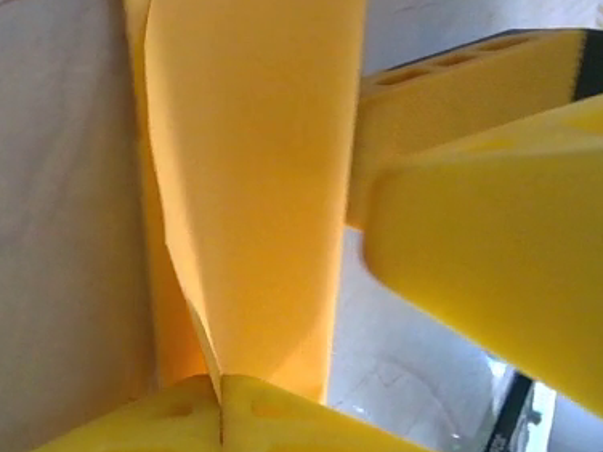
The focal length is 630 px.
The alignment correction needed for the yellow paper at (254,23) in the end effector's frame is 0.5 centimetres right and 5.2 centimetres up.
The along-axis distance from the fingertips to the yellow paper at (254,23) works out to 2.3 centimetres.
